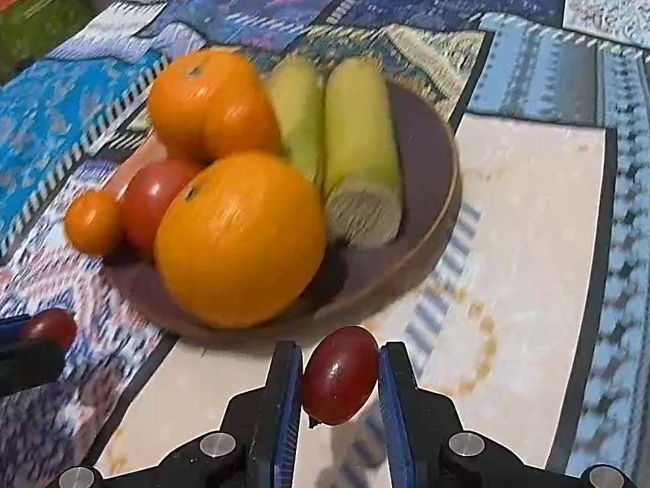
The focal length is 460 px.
Which direction in the image, down or up, should the big orange at [238, 248] be moved toward the small dark red oval fruit at [341, 369]?
(A) down
(B) up
(A) down
In the frame, is the small dark red oval fruit at [341, 369] to the right or to the left of the big orange at [238, 248]?
(A) right
(B) left
(A) right
The big orange at [238, 248] is the destination. Which way should the small orange at [93, 214] be pushed: left or right?
(A) right
(B) left
(A) right
Choose farther or closer: relative to the camera, which way must the small dark red oval fruit at [341, 369] move to reach the red tomato at [151, 191]?
(A) farther
(B) closer
(A) farther
Which horizontal direction in the frame leads the red tomato at [151, 191] to the small dark red oval fruit at [341, 369]?
(A) right
(B) left
(A) right
